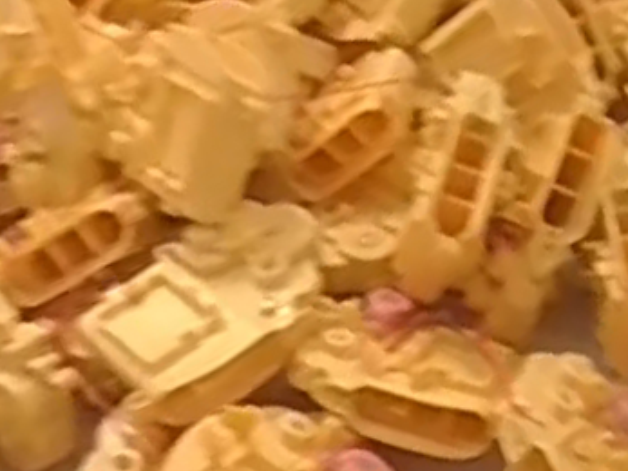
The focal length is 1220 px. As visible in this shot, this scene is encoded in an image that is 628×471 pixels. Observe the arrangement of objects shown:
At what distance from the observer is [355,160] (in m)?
0.535

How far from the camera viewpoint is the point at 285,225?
1.649ft

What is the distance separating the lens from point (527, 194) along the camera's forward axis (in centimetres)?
47.3

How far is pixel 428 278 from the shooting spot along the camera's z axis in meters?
0.488

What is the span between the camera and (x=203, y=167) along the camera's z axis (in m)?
0.491

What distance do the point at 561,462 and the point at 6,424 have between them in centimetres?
21.3

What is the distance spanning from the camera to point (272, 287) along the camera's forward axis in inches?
19.07

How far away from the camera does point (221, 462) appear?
424 mm

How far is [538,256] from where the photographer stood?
1.539ft

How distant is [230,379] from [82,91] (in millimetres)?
135

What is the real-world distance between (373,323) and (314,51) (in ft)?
0.563

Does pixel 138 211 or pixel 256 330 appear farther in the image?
pixel 138 211

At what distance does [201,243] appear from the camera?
49.8 centimetres

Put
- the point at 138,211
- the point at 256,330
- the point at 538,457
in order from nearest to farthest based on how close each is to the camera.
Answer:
the point at 538,457 → the point at 256,330 → the point at 138,211

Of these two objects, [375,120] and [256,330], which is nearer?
[256,330]

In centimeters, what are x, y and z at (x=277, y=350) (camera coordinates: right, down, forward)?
(-1.4, 4.5, 47.7)

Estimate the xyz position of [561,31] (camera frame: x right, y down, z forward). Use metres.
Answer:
(0.110, -0.091, 0.537)

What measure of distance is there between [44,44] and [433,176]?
171mm

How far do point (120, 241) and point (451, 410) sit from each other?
0.155m

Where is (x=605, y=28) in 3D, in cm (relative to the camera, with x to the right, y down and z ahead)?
(13.4, -9.6, 55.1)

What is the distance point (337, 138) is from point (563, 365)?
0.146m

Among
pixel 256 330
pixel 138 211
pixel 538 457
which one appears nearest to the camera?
pixel 538 457

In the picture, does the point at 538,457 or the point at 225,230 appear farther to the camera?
the point at 225,230
